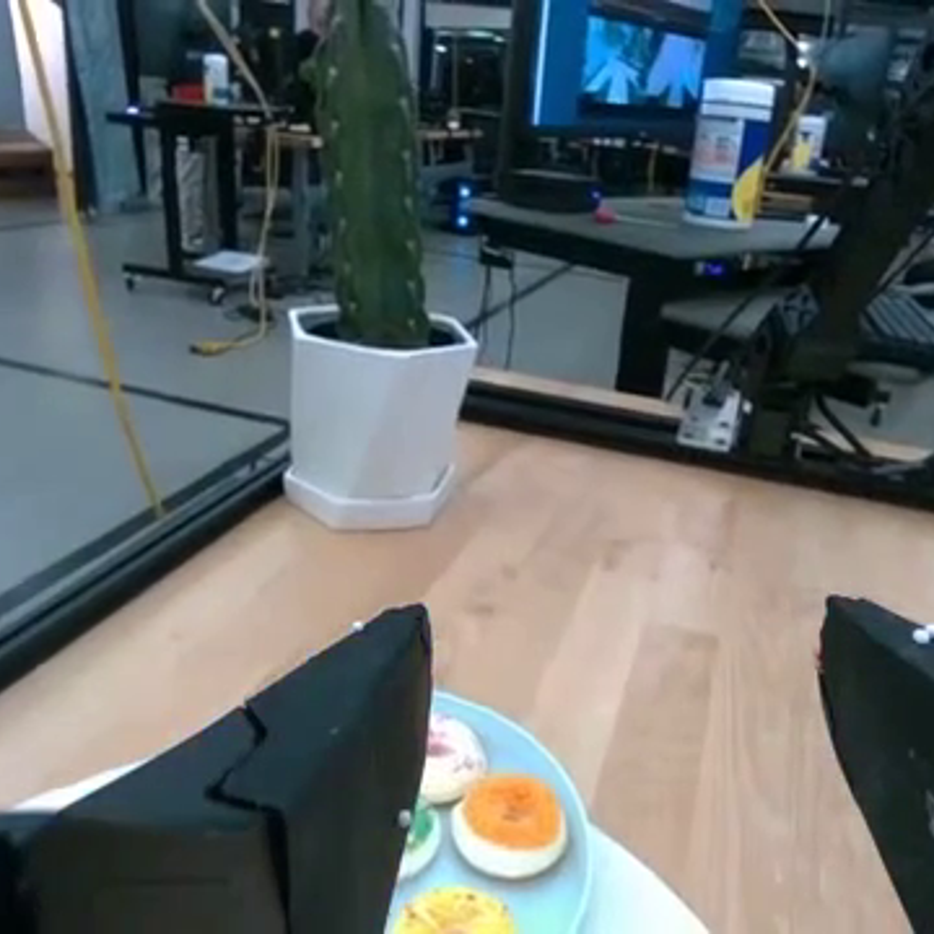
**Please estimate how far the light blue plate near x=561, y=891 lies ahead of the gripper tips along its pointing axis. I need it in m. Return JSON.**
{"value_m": 0.168}

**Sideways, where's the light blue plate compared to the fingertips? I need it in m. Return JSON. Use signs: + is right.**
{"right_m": -0.003}

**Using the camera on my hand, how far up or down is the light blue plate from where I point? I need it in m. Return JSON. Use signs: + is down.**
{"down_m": 0.222}

